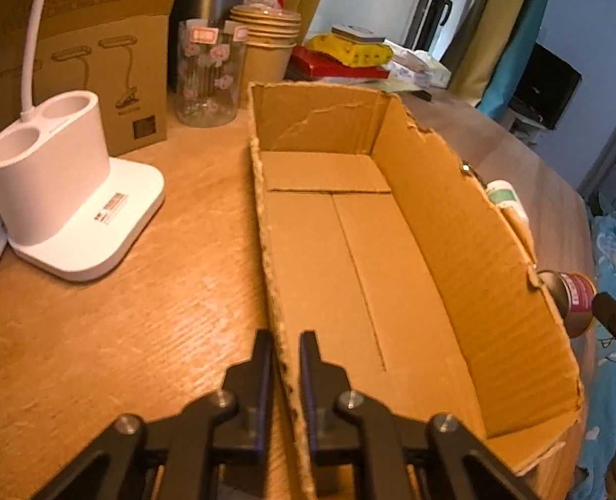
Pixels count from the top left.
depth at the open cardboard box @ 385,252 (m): 0.203
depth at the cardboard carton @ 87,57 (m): 0.139
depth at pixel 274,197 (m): 0.215
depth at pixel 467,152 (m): 0.386
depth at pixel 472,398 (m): 0.144
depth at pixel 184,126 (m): 0.263
